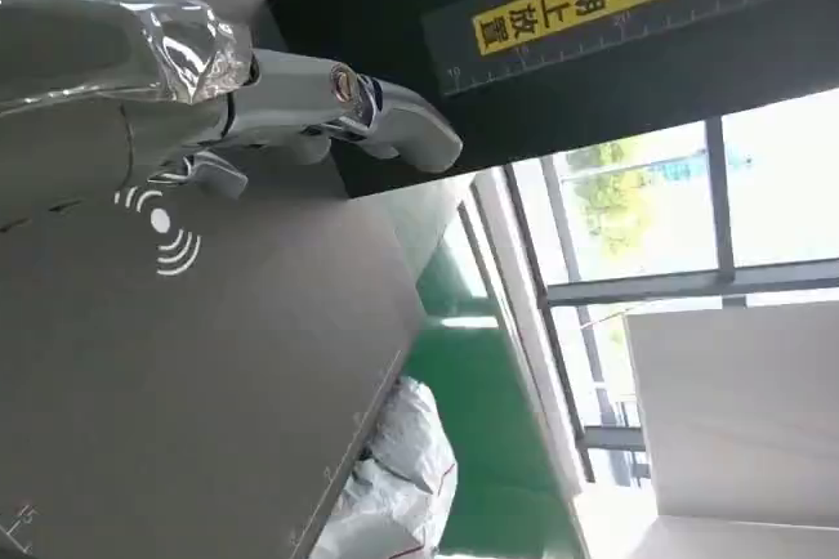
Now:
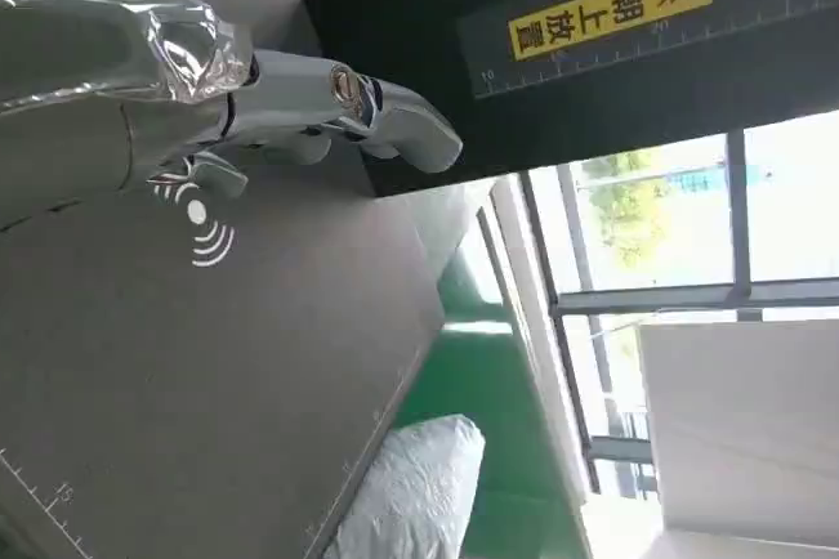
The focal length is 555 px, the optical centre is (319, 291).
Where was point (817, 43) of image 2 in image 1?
[776, 30]
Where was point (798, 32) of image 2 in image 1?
[757, 21]
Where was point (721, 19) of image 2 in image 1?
[681, 10]
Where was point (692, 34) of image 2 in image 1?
[654, 24]
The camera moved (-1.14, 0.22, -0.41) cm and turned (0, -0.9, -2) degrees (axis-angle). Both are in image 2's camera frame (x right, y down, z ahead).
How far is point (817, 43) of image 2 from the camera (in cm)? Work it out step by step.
In image 1: (776, 30)
Lens distortion: small
Without the rotation = (776, 30) rotated by (0, 0.9, 2) degrees = (800, 43)
Shift in x = 800 - 817 = -17 px
Pixels from centre = 800 - 319 = 481 px
Depth = (focal length * move right - pixels from centre * move ahead) / shift = (555 * (-1.14) - 481 * (-0.41)) / (-17) = (-632.7 - (-197.21)) / (-17) = -435.49 / (-17) = 25.6 cm
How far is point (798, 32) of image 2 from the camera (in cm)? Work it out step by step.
In image 1: (757, 21)
Lens distortion: small
Without the rotation = (757, 21) rotated by (0, 0.9, 2) degrees = (781, 33)
Shift in x = 781 - 798 = -17 px
Pixels from centre = 781 - 319 = 462 px
Depth = (focal length * move right - pixels from centre * move ahead) / shift = (555 * (-1.14) - 462 * (-0.41)) / (-17) = (-632.7 - (-189.42)) / (-17) = -443.28 / (-17) = 26.1 cm
